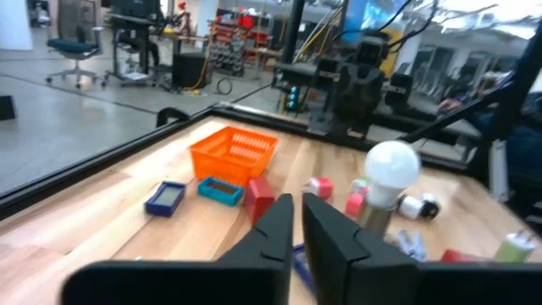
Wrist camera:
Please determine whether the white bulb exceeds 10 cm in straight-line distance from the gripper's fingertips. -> Yes.
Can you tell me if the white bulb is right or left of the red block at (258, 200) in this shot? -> right
